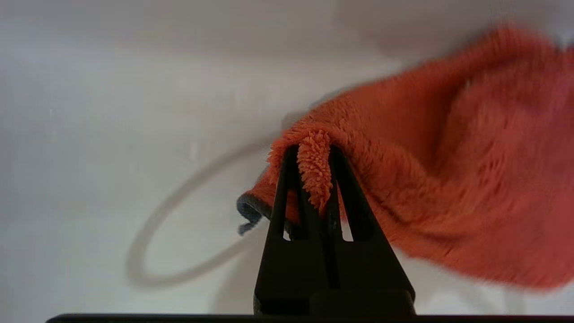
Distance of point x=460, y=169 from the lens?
14.8 cm
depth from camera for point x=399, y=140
15.4 cm
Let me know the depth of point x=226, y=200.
17.3 cm
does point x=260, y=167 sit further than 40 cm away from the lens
no
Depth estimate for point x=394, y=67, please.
16.5 cm
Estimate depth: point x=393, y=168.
14.4 cm
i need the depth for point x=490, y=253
15.8 cm
